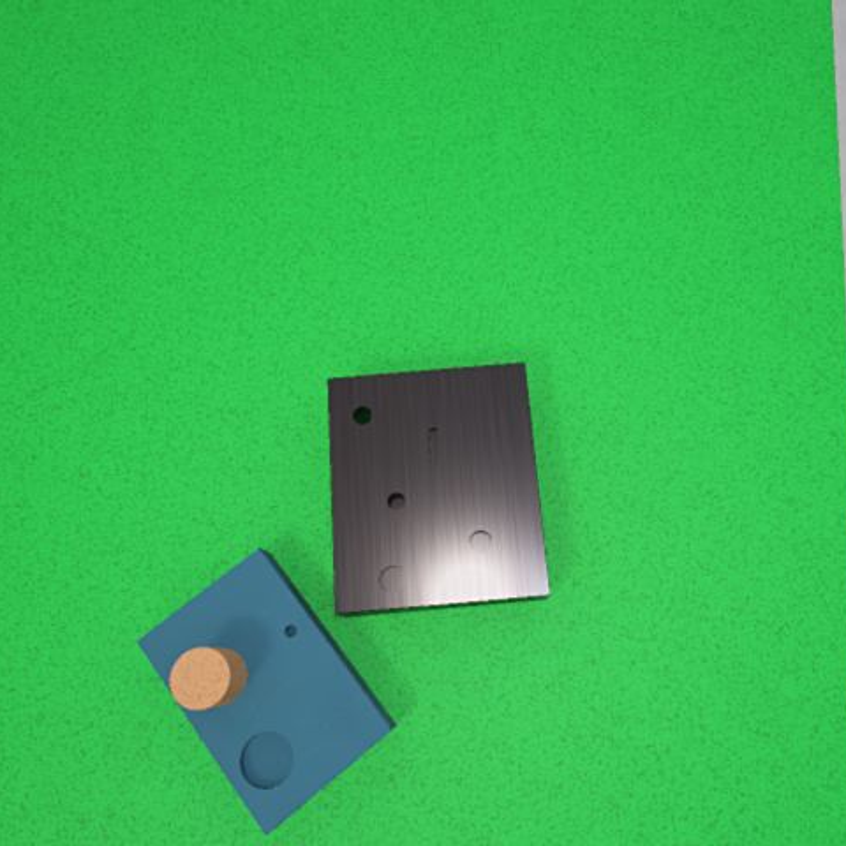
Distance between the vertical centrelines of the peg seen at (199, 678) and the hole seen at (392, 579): 3.8 inches
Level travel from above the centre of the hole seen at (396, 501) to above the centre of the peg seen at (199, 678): 4.7 inches
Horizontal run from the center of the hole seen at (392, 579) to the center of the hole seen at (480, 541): 1.8 inches
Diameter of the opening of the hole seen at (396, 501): 0.4 inches
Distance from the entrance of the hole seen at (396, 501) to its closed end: 0.6 inches
